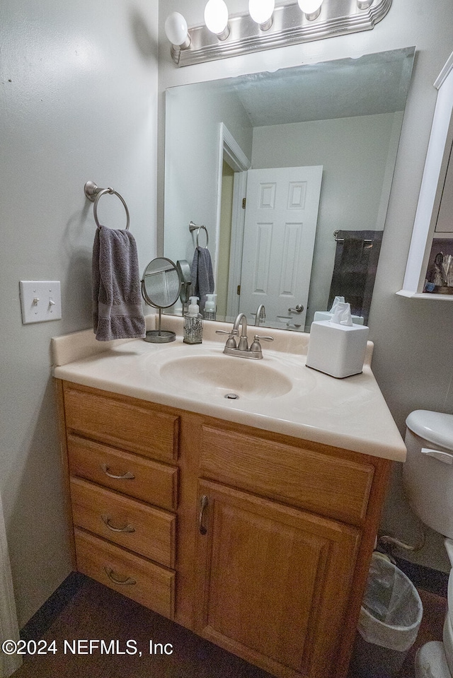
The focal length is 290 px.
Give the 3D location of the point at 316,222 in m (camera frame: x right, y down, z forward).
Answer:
(0.32, -0.41, 1.04)

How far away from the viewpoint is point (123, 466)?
2.67 ft

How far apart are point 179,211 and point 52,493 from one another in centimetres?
112

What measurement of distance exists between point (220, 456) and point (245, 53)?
4.32ft

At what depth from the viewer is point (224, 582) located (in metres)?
0.76

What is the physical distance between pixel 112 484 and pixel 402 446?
76 centimetres

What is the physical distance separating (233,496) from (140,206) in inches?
41.6

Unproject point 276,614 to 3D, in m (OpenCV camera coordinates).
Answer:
(0.12, 0.67, 0.71)

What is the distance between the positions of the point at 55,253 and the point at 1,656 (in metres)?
1.07

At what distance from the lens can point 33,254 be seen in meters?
0.77

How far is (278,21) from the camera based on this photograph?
37.5 inches

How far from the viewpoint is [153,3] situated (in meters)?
1.06

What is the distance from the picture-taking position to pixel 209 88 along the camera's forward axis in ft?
3.63

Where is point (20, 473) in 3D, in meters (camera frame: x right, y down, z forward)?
(-0.57, 0.37, 0.82)

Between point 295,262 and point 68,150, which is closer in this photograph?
point 68,150

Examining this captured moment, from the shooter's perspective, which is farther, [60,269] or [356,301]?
[356,301]

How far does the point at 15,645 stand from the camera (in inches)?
31.8

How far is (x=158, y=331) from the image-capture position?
1.18 m

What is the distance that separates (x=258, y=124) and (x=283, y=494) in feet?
3.89

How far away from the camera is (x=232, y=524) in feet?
2.34

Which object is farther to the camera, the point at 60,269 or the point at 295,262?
the point at 295,262
